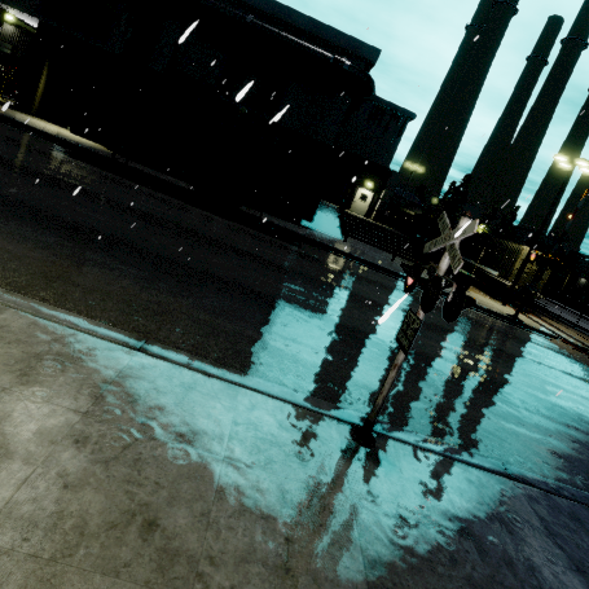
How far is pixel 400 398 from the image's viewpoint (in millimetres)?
7323

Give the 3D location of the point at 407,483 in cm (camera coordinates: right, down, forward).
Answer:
(122, 199, 463)

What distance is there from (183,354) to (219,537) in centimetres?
247

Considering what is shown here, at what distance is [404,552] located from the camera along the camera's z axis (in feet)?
12.2

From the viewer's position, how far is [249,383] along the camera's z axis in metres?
5.23

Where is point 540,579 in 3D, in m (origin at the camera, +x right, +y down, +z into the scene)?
(2.30, 2.61, 4.05)

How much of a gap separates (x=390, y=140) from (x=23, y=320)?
53.4 m

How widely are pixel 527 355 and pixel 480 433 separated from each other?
32.1 ft

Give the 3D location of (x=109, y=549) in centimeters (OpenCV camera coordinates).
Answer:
(-113, 155, 283)

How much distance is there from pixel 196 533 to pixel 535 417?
847 cm

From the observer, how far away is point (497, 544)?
4279mm

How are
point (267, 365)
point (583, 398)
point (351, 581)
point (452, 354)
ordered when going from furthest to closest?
point (583, 398) → point (452, 354) → point (267, 365) → point (351, 581)

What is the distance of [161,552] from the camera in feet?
9.64

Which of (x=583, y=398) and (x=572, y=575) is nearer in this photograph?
(x=572, y=575)

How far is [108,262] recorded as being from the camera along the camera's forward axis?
7941mm

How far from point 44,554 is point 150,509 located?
2.22ft

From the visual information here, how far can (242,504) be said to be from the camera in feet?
11.6

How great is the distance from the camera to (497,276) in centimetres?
2909

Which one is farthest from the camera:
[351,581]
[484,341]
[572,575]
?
[484,341]

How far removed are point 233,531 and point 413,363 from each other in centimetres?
683

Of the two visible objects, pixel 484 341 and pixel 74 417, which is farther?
pixel 484 341

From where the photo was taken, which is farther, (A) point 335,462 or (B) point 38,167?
(B) point 38,167

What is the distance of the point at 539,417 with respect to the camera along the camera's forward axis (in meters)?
9.21
